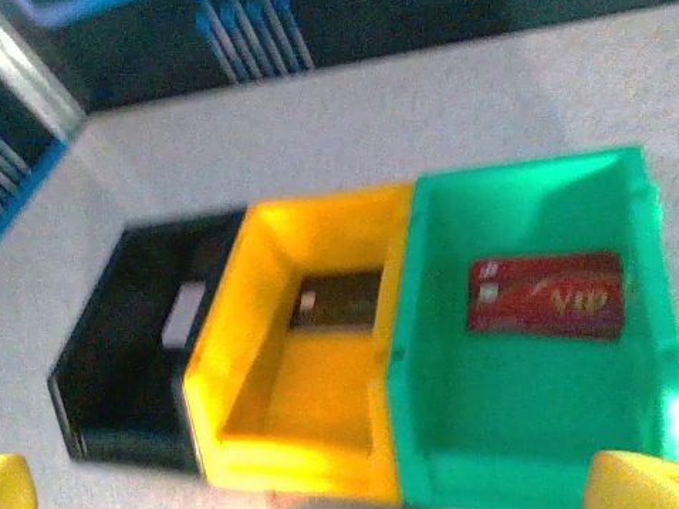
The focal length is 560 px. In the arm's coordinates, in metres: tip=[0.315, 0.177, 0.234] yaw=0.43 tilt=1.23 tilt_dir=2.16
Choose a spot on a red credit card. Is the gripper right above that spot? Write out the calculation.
Red credit card: pixel (549, 295)
Going straight down, the gripper lands: below the image
Offset right in the image ~ 0.067 m
Offset up in the image ~ 0.178 m
Image right, in the arm's axes = (cos(yaw), sin(yaw)) = (cos(0.43), sin(0.43)) = (0.909, 0.417)
Image up, in the arm's axes = (-sin(yaw), cos(yaw)) = (-0.417, 0.909)
Move = offset right * image right + offset up * image up = 0.067 * (0.909, 0.417) + 0.178 * (-0.417, 0.909) = (-0.013, 0.190) m
New position = tip + move = (0.315, 0.177) + (-0.013, 0.190) = (0.302, 0.367) m
Distance to move = sqrt((-0.013)**2 + 0.190**2) = 0.190 m
Lined up (within 0.02 m)? 0.190 >= 0.02, so no
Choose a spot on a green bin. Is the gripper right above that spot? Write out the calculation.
Green bin: pixel (526, 413)
Going straight down, the gripper lands: below the image
Offset right in the image ~ 0.035 m
Offset up in the image ~ 0.110 m
Image right, in the arm's axes = (cos(yaw), sin(yaw)) = (cos(0.43), sin(0.43)) = (0.909, 0.417)
Image up, in the arm's axes = (-sin(yaw), cos(yaw)) = (-0.417, 0.909)
Move = offset right * image right + offset up * image up = 0.035 * (0.909, 0.417) + 0.110 * (-0.417, 0.909) = (-0.014, 0.115) m
New position = tip + move = (0.315, 0.177) + (-0.014, 0.115) = (0.301, 0.292) m
Distance to move = sqrt((-0.014)**2 + 0.115**2) = 0.116 m
Lined up (within 0.02 m)? 0.116 >= 0.02, so no
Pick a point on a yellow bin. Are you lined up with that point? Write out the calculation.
Yellow bin: pixel (283, 397)
Going straight down, the gripper lands: below the image
Offset right in the image ~ -0.111 m
Offset up in the image ~ 0.154 m
Image right, in the arm's axes = (cos(yaw), sin(yaw)) = (cos(0.43), sin(0.43)) = (0.909, 0.417)
Image up, in the arm's axes = (-sin(yaw), cos(yaw)) = (-0.417, 0.909)
Move = offset right * image right + offset up * image up = -0.111 * (0.909, 0.417) + 0.154 * (-0.417, 0.909) = (-0.165, 0.094) m
New position = tip + move = (0.315, 0.177) + (-0.165, 0.094) = (0.150, 0.271) m
Distance to move = sqrt((-0.165)**2 + 0.094**2) = 0.190 m
Lined up (within 0.02 m)? 0.190 >= 0.02, so no
